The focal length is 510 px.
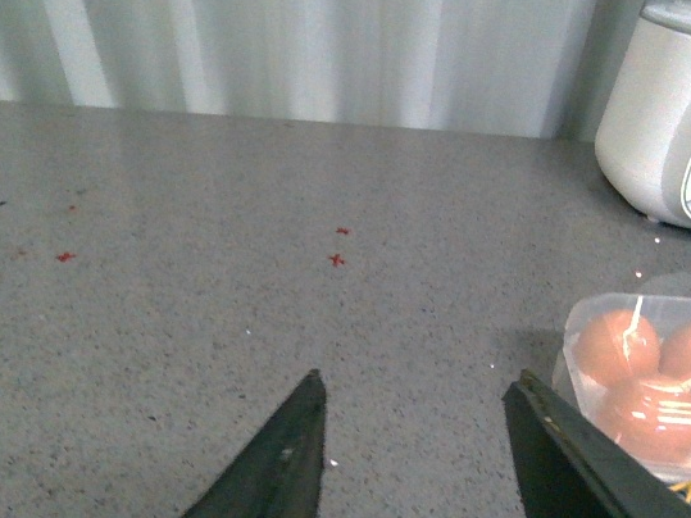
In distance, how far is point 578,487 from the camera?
0.07 metres

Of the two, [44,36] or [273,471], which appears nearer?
[273,471]

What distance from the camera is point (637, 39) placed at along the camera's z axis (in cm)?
48.1

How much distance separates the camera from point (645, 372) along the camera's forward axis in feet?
0.77

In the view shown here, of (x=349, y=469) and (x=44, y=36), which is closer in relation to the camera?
(x=349, y=469)

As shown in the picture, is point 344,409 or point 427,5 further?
point 427,5

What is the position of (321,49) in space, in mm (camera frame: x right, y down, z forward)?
(-30, -265, 659)

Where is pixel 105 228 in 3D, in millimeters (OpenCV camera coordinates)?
(-201, -25, 437)

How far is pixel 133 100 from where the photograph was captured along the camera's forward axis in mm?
711

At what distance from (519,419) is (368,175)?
0.48m

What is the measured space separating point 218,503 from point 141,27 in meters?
0.72

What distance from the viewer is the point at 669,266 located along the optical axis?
1.375 feet

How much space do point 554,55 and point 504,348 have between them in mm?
464

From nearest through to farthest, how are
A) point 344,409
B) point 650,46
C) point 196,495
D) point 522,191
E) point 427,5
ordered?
point 196,495 < point 344,409 < point 650,46 < point 522,191 < point 427,5

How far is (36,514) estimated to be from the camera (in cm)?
22.5

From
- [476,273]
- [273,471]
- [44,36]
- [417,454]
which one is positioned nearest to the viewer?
[273,471]

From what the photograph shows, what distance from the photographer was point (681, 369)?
0.832ft

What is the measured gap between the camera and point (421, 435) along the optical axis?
0.866 ft

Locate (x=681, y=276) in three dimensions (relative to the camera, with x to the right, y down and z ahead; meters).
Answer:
(0.276, 0.014, 0.407)

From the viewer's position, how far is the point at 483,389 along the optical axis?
0.962 feet

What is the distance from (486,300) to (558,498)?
0.993 feet

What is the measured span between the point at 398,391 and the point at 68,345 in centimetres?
20.2

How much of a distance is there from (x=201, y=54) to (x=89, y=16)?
0.14 metres
